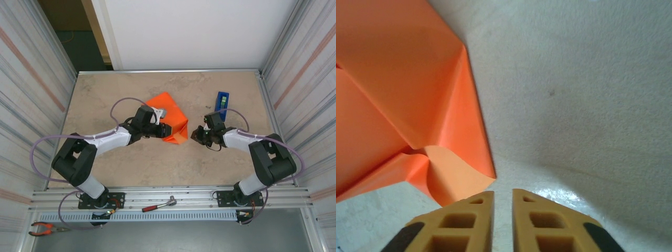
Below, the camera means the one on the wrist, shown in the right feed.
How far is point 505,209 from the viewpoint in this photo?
4.99 inches

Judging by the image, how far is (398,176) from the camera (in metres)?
0.183

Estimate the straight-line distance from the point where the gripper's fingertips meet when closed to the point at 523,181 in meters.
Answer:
0.022

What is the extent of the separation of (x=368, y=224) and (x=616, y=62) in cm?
41.4

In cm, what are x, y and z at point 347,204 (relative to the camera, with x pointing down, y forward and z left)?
(15.7, 40.3, 30.6)

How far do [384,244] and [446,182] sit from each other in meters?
0.235

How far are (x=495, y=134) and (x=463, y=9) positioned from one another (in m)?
0.071

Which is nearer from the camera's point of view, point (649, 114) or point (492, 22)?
point (649, 114)

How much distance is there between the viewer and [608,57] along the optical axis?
7.5 cm

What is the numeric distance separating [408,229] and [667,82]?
9.3 centimetres

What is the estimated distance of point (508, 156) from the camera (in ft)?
0.380

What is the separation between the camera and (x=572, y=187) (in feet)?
0.314

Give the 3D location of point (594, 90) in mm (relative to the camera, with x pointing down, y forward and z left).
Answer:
(-14, 81, -36)

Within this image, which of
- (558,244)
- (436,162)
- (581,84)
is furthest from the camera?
(436,162)

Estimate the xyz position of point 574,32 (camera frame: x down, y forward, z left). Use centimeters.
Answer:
(-3.6, 8.1, -2.8)

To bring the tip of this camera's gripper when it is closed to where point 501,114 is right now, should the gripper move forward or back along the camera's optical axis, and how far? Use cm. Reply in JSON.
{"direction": "forward", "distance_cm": 1.9}

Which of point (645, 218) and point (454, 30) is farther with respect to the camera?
point (454, 30)

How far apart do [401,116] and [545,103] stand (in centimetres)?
7.4

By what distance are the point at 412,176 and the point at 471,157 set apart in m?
0.085

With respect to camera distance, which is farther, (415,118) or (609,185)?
(415,118)

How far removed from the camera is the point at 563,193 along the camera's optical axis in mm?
99

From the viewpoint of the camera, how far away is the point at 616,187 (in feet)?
0.274

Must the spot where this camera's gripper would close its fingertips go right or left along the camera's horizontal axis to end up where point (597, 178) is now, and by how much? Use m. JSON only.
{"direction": "right", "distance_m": 0.040}

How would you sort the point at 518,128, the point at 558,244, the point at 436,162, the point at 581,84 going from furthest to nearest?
1. the point at 436,162
2. the point at 518,128
3. the point at 581,84
4. the point at 558,244

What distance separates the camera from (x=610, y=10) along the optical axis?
0.072m

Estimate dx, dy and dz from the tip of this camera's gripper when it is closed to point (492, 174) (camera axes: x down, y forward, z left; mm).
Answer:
(-4, 31, 7)

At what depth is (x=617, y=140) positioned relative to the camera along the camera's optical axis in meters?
0.079
